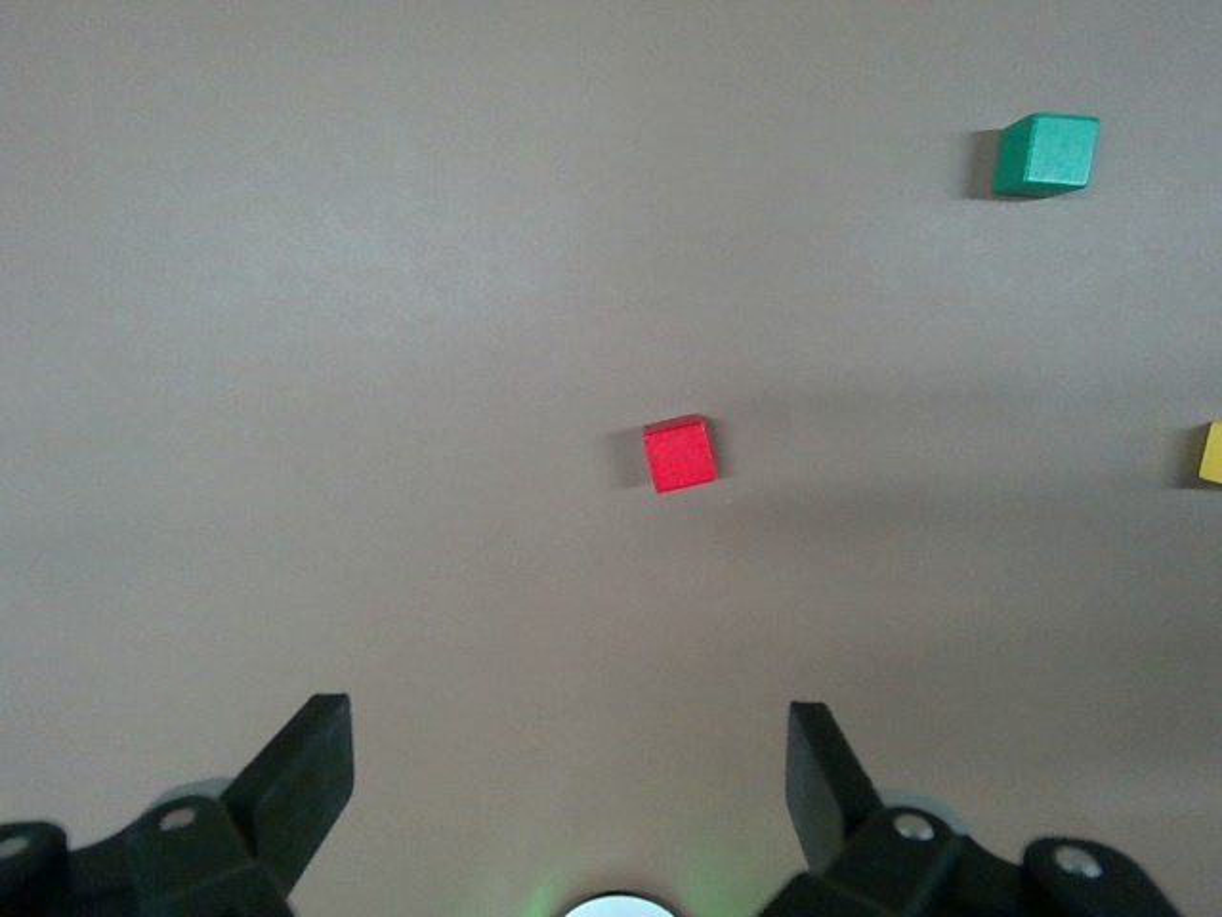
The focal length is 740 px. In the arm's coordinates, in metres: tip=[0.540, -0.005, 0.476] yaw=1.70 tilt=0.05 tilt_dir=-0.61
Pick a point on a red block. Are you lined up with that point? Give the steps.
Red block: at (676, 444)
Where the gripper would land: (624, 468)
Error right in the picture: about 0.043 m
Error up in the picture: about 0.025 m
Picture right, in the arm's axes = (cos(yaw), sin(yaw)) = (cos(1.70), sin(1.70)) = (-0.129, 0.992)
Picture up, in the arm's axes = (-sin(yaw), cos(yaw)) = (-0.992, -0.129)
Move = error right * picture right + error up * picture up = 0.043 * (-0.129, 0.992) + 0.025 * (-0.992, -0.129) = (-0.030, 0.039) m
Goal = tip + move = (0.540, -0.005) + (-0.030, 0.039) = (0.510, 0.034) m
Distance to move = sqrt((-0.030)^2 + 0.039^2) = 0.049 m
Lined up (within 0.02 m)? 0.049 >= 0.02, so no
